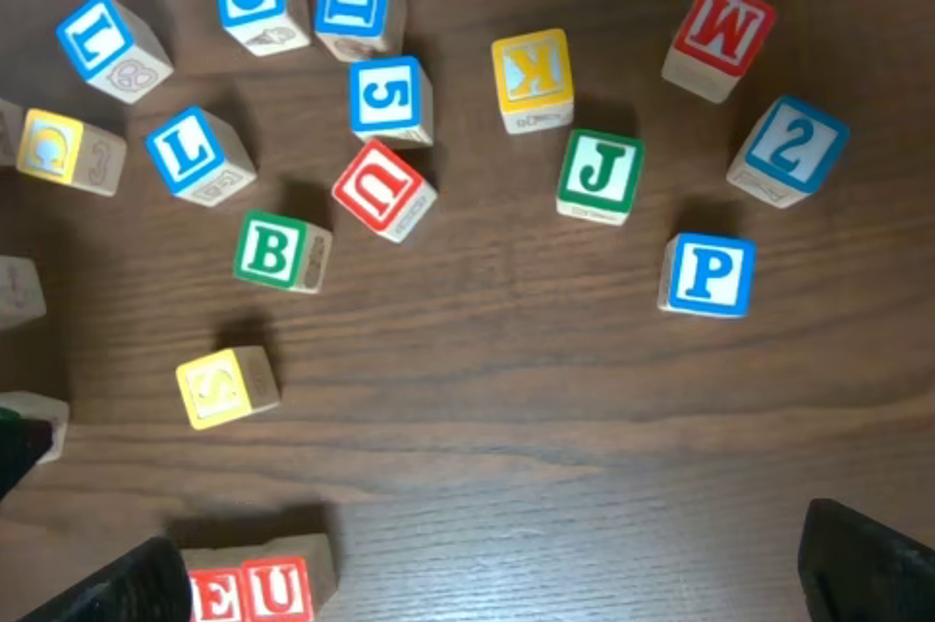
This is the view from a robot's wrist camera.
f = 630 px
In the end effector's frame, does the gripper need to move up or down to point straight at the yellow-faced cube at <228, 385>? down
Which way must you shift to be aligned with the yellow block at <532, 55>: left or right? right
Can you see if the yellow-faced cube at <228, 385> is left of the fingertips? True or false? true
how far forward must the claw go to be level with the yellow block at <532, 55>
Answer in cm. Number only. 20.7
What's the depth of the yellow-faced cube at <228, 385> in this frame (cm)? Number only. 27.7
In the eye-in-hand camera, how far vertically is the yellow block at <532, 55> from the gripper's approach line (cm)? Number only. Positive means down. -7.3
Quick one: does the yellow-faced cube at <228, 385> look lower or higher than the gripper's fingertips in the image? higher
